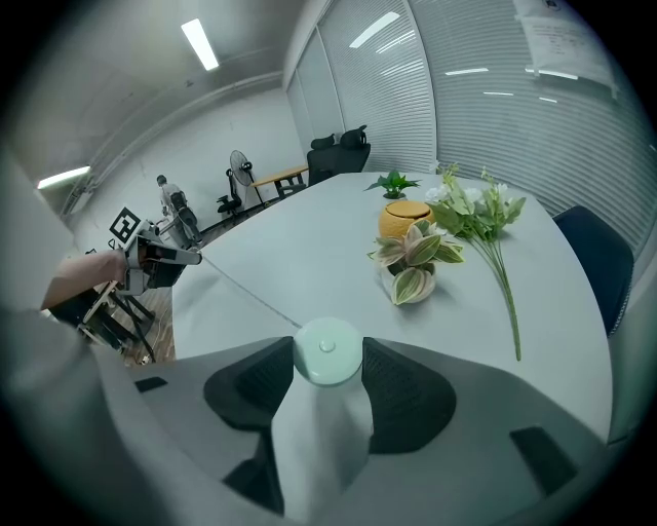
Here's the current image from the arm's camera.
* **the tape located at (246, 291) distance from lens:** 0.261m
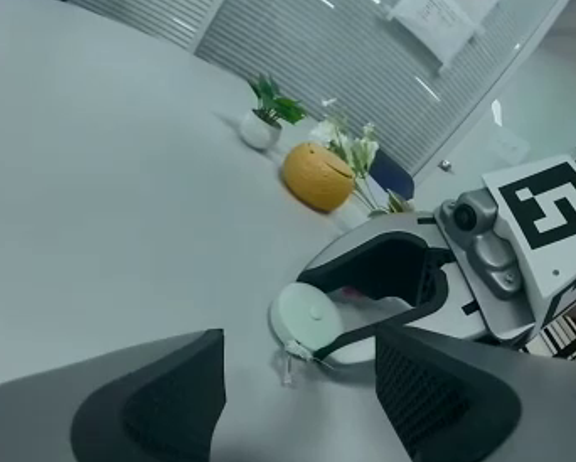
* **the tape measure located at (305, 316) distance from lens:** 0.153m
